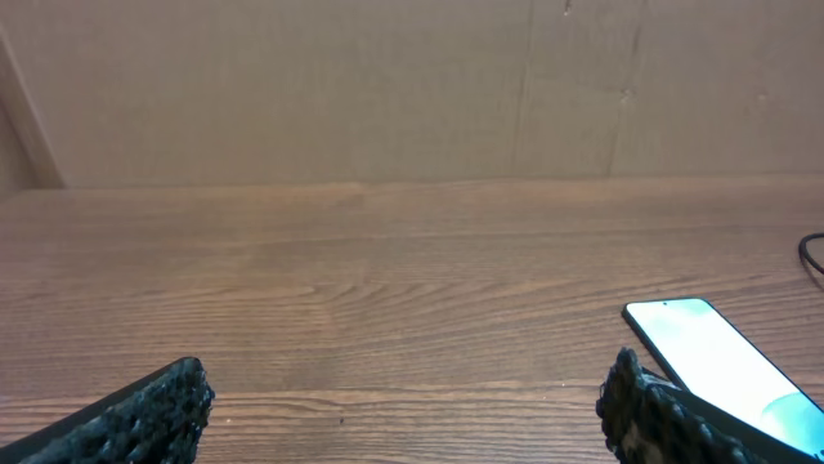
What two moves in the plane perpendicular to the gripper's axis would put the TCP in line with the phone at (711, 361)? Move the gripper 0.220 metres right and 0.147 metres down.
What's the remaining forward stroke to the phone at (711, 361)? Something like 0.162 metres.
